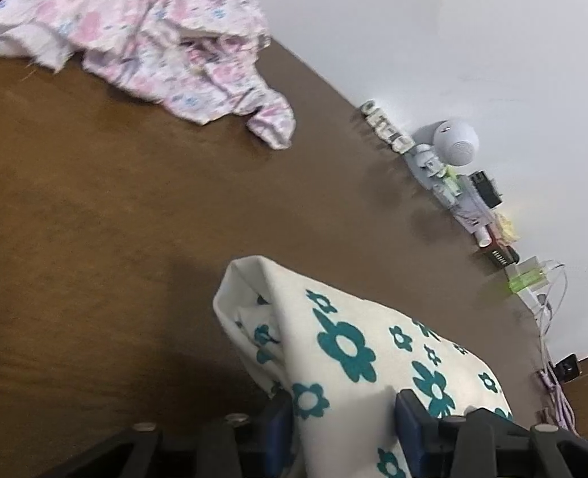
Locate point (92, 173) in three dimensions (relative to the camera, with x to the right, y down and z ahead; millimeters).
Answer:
(-111, -39, 215)

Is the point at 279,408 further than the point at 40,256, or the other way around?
the point at 40,256

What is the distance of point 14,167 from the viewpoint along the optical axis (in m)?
0.177

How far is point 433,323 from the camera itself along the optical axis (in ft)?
1.430

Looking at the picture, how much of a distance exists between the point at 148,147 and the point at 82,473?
221 millimetres

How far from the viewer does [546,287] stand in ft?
3.130

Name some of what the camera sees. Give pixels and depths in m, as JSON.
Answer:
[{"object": "crumpled pink floral garment", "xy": [138, 26], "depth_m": 0.271}, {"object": "dark wooden table", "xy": [36, 231], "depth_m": 0.171}]

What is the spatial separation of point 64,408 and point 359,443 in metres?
0.114

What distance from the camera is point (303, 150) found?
1.410ft

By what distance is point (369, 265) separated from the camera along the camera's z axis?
1.305ft

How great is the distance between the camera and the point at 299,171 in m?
0.397

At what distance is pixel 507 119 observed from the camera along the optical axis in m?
0.720

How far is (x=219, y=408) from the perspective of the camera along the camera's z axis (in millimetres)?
192

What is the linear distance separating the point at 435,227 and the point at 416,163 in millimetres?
145

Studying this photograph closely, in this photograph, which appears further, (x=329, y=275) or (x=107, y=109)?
(x=329, y=275)

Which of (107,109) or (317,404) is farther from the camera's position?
(107,109)

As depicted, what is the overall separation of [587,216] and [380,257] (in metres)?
0.853

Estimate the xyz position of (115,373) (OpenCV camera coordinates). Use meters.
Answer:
(-0.079, 0.055, 0.164)
